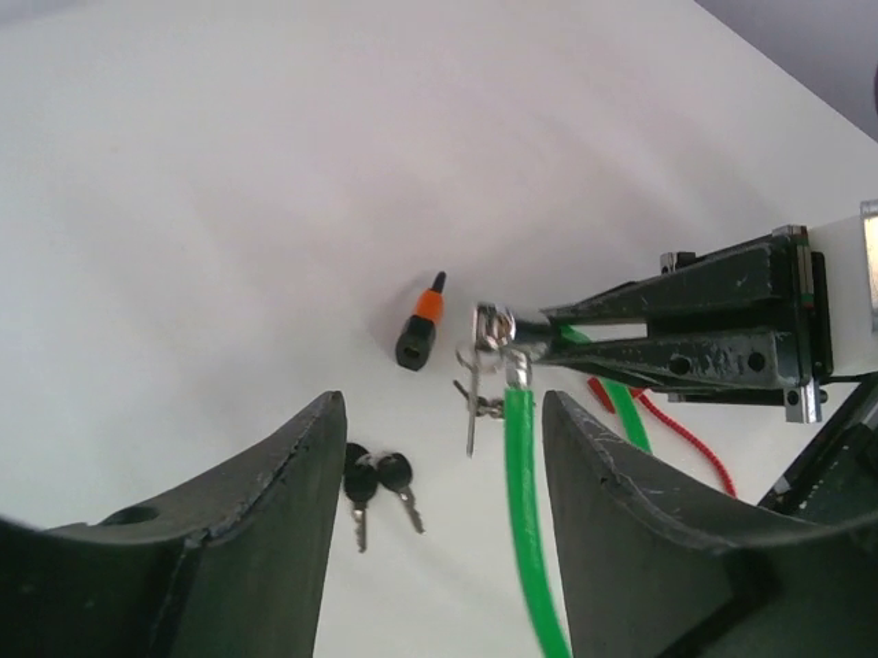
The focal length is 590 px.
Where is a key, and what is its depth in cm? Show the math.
Pixel: (358, 485)
Edges: (360, 458), (360, 551)
Span in the image = 551 - 458 = 93 px
Physical span ~ 5.7 cm
Depth = focal length * physical span / span in the image = 590 * 5.7 / 93 = 36.2 cm
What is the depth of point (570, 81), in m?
0.600
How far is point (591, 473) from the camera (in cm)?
9.6
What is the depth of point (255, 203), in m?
0.469
